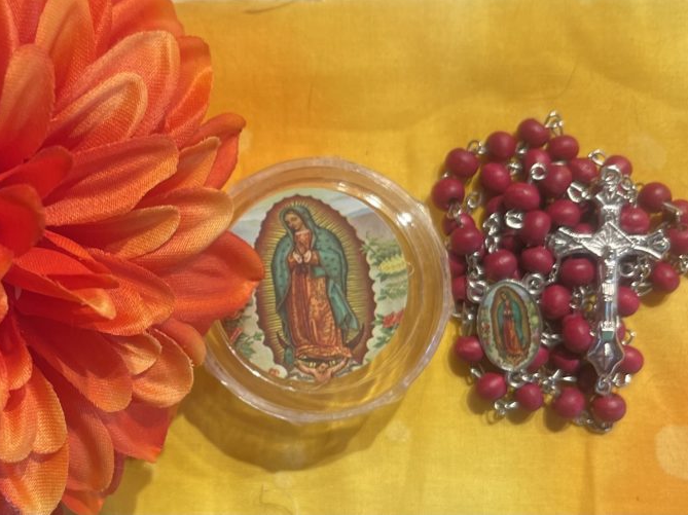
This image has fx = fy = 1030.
[INFO] the round plastic case at <332, 293> depth estimate (inches): 8.8
[INFO] 3D dist the silver crucifix at <608, 264> to the oval medal with virgin image at <509, 326> (inches): 1.0
[INFO] viewer distance to the silver crucifix at <608, 264> (inches): 8.6
[INFO] true distance the spot at <350, 163> to the round plastic case at <332, 293> (inches): 1.1
[INFO] depth to the oval medal with virgin image at <509, 326> (inches): 8.5
[INFO] point-to-point distance the spot at <58, 350>–the spot at <517, 158> (inches): 4.7
